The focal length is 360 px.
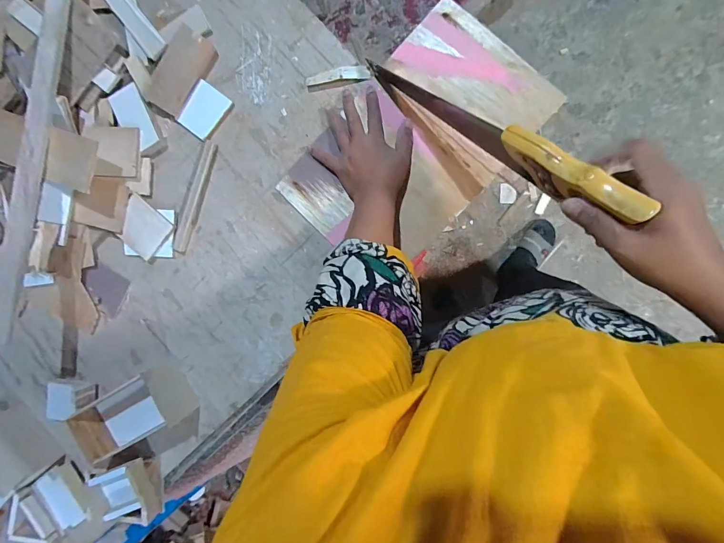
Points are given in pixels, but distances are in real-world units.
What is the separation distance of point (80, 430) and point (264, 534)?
54.6cm

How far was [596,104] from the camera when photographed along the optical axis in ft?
3.536

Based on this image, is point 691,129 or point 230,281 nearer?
point 230,281

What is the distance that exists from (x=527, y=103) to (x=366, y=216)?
267 millimetres

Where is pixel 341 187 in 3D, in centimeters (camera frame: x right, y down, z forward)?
(-3.1, -12.3, 52.7)

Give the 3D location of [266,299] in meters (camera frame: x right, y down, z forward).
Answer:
(-0.146, 0.044, 0.550)

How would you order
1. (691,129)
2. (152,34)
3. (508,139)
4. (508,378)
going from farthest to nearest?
(691,129), (152,34), (508,139), (508,378)

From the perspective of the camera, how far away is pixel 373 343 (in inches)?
11.32

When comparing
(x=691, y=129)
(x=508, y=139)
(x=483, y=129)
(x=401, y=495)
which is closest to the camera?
(x=401, y=495)

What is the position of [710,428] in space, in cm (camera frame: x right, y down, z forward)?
(17.6, 7.9, 18.0)

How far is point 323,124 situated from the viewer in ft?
1.716

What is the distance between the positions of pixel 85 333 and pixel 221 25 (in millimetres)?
531

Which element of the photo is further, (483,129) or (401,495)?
(483,129)

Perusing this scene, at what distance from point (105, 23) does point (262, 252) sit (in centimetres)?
41.5

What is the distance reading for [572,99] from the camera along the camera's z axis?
108.6cm

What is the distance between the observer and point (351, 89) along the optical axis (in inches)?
20.25

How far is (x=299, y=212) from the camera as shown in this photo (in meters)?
0.533

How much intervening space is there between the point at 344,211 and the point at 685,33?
1.230m

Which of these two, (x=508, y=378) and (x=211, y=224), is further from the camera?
(x=211, y=224)

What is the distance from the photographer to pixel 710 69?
1023 mm

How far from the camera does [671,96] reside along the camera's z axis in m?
1.034

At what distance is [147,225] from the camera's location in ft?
1.825

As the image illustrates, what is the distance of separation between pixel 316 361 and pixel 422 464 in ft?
0.356
